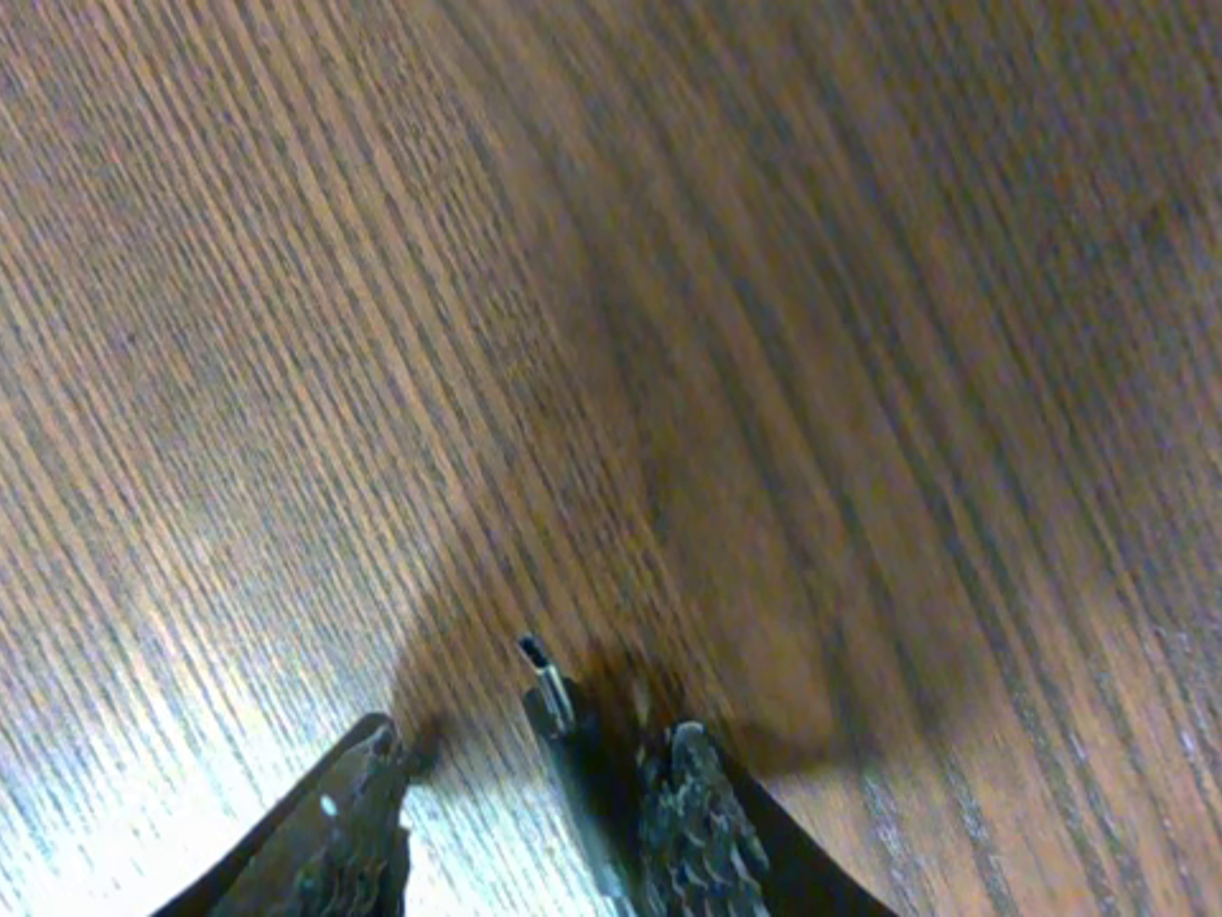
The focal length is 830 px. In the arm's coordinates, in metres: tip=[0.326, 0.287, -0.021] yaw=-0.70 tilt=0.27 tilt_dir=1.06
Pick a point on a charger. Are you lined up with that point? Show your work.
Charger: at (540, 676)
Going straight down, the gripper lands at: (535, 759)
Offset right in the picture ≈ 0.000 m
Offset up in the picture ≈ 0.012 m
Picture right, in the arm's axes = (cos(yaw), sin(yaw)) = (cos(-0.70), sin(-0.70)) = (0.765, -0.644)
Picture up, in the arm's axes = (-sin(yaw), cos(yaw)) = (0.644, 0.765)
Move = offset right * picture right + offset up * picture up = 0.000 * (0.765, -0.644) + 0.012 * (0.644, 0.765) = (0.008, 0.009) m
Target = tip + move = (0.326, 0.287) + (0.008, 0.009) = (0.334, 0.296) m
Length of the move = sqrt(0.008^2 + 0.009^2) = 0.012 m
Lined up (within 0.02 m)? 0.012 < 0.02, so yes
